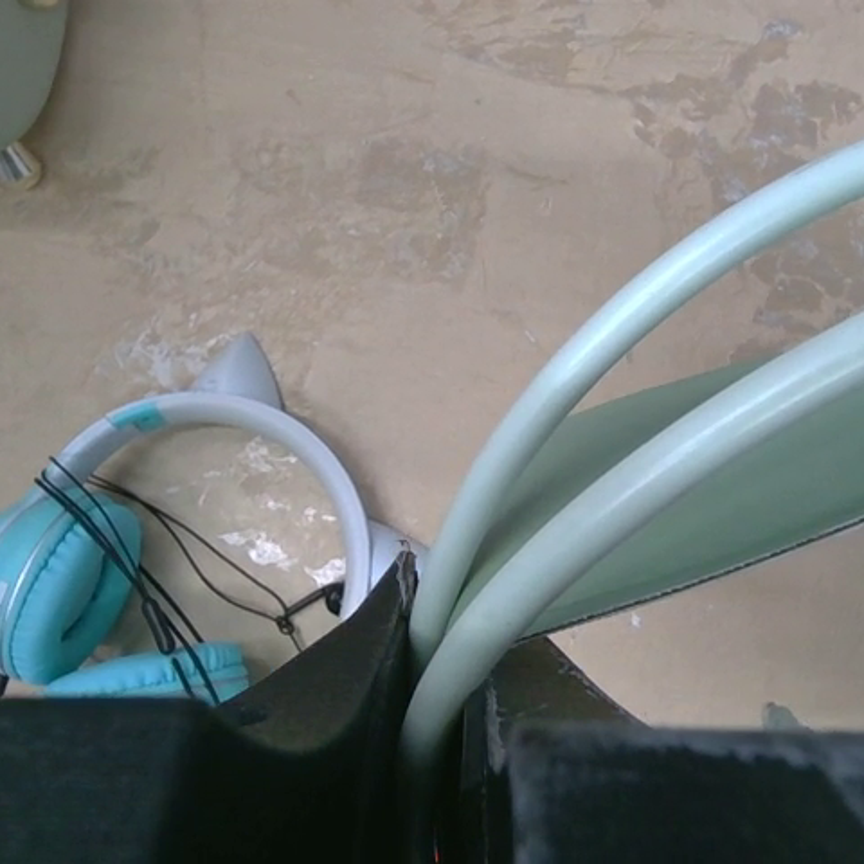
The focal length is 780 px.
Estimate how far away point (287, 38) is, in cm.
44.2
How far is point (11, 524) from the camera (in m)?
0.339
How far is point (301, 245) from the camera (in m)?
0.424
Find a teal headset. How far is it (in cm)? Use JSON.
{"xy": [44, 589], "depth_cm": 33.0}
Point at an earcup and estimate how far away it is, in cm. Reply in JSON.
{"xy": [134, 675], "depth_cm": 32.3}
